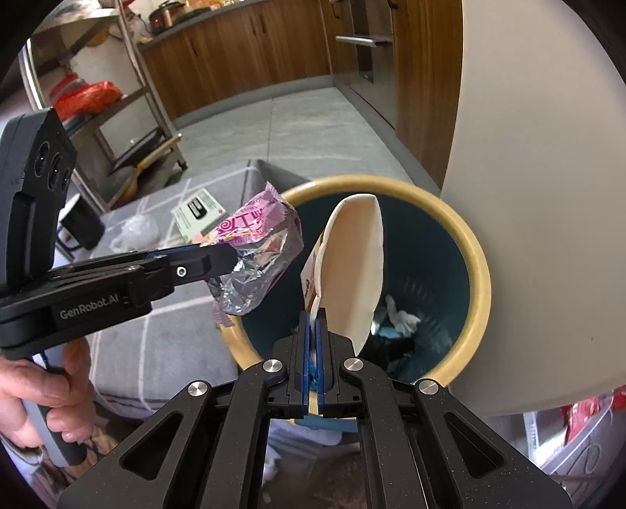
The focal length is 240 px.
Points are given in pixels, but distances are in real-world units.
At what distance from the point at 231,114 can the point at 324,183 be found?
1458mm

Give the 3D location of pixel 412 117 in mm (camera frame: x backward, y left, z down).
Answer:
(-498, -250, -359)

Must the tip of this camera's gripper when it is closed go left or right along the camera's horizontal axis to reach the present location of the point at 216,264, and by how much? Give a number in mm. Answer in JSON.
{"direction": "left", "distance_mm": 57}

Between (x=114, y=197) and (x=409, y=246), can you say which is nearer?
(x=409, y=246)

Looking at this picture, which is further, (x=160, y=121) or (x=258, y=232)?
(x=160, y=121)

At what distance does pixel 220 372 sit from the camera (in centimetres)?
19.7

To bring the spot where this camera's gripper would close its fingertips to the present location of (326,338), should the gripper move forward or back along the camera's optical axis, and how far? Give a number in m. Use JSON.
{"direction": "back", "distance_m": 0.034}

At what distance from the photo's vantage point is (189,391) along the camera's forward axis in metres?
0.06

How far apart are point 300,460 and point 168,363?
274 mm

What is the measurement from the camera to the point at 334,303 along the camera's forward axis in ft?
0.50

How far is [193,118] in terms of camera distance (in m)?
1.36

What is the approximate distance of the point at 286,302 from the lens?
1.099ft

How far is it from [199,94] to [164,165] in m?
0.90

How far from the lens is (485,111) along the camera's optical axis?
0.15 m

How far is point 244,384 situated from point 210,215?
0.926 ft

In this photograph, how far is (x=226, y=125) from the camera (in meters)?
1.20

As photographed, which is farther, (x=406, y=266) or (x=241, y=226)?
(x=406, y=266)

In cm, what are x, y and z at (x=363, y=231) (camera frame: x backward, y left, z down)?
(-14.6, -3.1, -1.7)

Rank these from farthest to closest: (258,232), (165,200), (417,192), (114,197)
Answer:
(114,197) > (165,200) > (417,192) > (258,232)

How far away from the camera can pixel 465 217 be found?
24.8cm

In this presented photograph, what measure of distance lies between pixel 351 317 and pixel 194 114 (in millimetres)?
1826

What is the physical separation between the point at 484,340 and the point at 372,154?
27.65 inches

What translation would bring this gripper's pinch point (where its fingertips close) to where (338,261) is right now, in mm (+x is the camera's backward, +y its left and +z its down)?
(-18, -14, -35)

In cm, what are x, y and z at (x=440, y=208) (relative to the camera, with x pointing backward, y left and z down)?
(-22.8, -13.6, -5.4)

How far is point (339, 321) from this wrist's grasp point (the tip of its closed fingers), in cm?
3.0

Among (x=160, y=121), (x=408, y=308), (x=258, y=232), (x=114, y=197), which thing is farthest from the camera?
(x=160, y=121)

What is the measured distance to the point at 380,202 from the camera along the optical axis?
11.04 inches
